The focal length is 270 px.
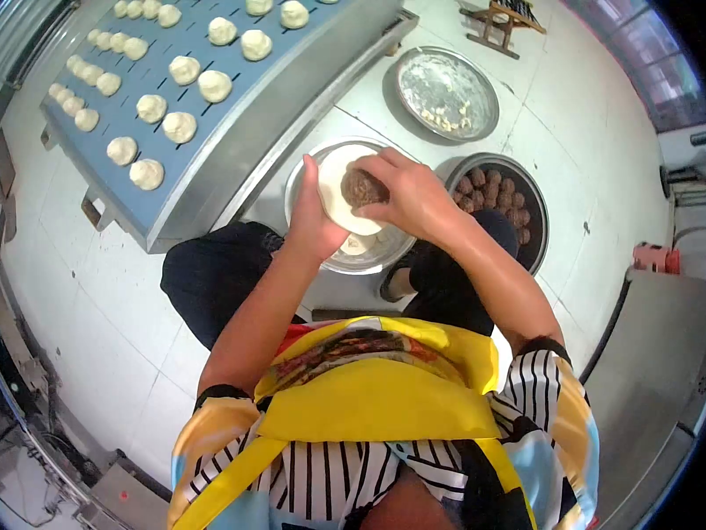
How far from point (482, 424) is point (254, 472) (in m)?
0.217

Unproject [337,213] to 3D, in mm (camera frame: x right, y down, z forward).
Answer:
(-19, -66, 342)

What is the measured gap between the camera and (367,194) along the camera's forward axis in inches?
12.38

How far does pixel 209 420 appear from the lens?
214 mm

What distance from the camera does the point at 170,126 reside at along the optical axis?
1.242ft

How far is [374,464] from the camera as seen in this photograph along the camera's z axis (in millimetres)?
175

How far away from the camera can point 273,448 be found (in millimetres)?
192

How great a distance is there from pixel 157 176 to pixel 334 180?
0.378 meters

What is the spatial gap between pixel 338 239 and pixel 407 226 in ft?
0.326

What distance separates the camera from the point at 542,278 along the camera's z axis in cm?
91.7

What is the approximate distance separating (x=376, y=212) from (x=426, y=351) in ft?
0.784

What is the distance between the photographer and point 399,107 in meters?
0.798

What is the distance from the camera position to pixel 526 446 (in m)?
0.161

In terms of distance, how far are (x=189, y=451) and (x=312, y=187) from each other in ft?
1.087

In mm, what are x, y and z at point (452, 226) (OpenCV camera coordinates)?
(108, -41, 277)

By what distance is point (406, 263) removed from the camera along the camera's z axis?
79.0cm

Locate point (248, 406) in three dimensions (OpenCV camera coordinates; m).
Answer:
(-0.110, 0.156, 0.250)
